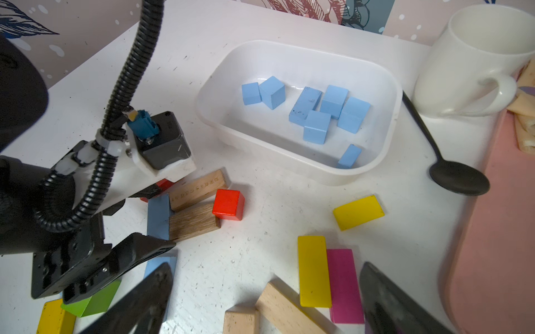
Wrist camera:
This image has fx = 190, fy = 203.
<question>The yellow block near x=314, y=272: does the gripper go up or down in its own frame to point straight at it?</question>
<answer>Down</answer>
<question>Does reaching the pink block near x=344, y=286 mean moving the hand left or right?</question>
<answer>Right</answer>
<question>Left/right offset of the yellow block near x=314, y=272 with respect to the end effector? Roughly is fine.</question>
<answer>Right by 5cm</answer>
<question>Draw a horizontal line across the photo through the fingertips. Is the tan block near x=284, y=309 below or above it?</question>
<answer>Below</answer>
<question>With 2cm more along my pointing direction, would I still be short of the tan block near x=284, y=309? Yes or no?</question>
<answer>Yes</answer>
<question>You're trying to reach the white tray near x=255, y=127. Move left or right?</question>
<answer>Left</answer>
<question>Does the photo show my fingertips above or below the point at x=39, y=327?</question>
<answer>Above</answer>
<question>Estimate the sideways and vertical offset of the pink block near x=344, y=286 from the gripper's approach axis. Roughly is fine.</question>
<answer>Right by 8cm, then down by 10cm</answer>
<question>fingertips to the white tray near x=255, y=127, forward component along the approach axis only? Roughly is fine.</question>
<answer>Around 23cm</answer>
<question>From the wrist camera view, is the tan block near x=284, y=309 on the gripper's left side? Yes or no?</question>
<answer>No</answer>
